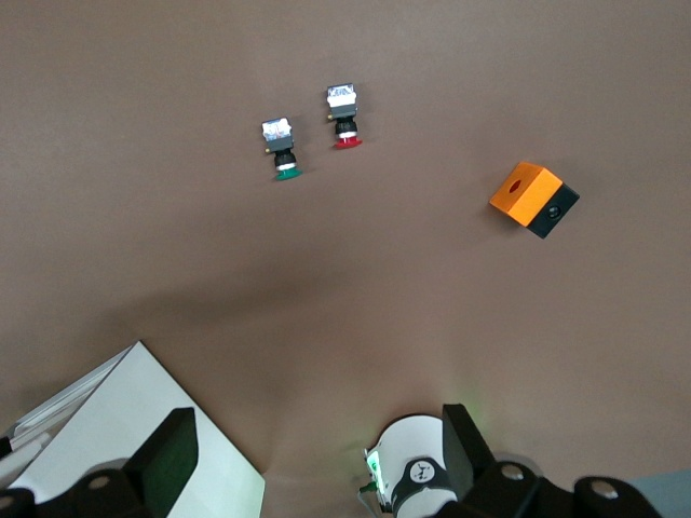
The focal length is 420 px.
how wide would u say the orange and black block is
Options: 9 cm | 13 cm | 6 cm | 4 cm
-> 9 cm
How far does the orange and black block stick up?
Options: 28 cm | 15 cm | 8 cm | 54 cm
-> 8 cm
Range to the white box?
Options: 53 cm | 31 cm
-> 53 cm
